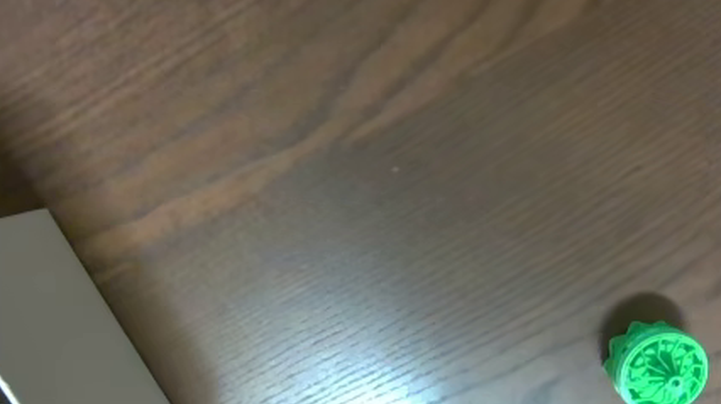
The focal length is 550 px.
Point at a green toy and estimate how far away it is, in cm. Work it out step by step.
Position in the image: (657, 362)
Endpoints: (619, 394), (692, 340)
Size in the image = sqrt((692 - 619)^2 + (394 - 340)^2) = 91 px
Actual size: about 5.1 cm
Depth = focal length * actual size / size in the image = 550 * 5.1 / 91 = 30.8 cm
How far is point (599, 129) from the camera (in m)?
0.300
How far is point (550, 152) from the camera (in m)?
0.303
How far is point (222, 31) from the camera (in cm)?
28.5
